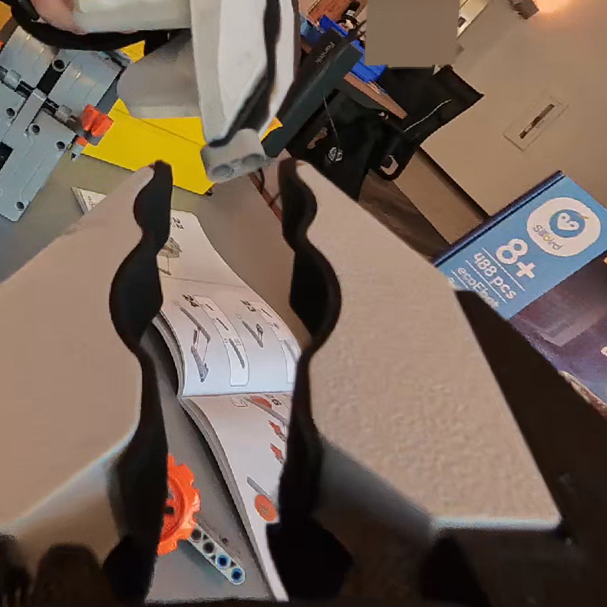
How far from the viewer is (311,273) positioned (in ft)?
0.34

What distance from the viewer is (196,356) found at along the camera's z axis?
1.198ft

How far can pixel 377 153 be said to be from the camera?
314.3 cm

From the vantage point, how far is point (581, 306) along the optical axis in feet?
1.42

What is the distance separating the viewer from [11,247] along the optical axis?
13.29 inches

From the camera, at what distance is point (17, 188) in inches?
13.42

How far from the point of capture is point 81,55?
12.11 inches
